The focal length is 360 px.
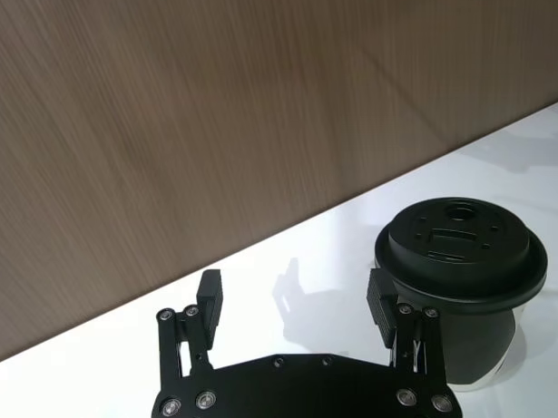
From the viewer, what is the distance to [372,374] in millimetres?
109

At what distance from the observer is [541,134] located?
495 mm

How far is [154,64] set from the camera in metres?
0.305

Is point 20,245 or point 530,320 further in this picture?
point 20,245

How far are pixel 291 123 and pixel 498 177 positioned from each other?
26.4 centimetres

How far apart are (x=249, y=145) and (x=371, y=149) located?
16.5 cm

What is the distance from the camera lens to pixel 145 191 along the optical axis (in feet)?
1.131

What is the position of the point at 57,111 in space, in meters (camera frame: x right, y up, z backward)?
(-0.178, 0.079, -0.286)

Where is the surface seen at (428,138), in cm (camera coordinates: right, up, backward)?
(20.5, 9.7, -48.5)

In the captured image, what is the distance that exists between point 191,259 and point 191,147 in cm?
12.7

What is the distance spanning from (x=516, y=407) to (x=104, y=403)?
0.289 meters

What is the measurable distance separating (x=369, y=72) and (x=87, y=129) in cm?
29.7

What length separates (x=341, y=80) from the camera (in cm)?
39.1

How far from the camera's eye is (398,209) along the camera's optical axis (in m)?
0.421

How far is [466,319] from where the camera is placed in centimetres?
17.9

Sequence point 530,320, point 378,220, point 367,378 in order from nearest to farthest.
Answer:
point 367,378 < point 530,320 < point 378,220

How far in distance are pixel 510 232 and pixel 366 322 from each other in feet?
0.503

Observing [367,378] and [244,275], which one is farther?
[244,275]

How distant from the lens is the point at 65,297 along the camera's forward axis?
13.82 inches

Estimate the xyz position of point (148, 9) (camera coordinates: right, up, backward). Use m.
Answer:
(-0.106, 0.162, -0.287)

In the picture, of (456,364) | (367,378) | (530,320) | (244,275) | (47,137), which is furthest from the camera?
(244,275)

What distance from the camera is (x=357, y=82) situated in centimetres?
40.1

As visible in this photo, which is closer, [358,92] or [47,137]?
[47,137]
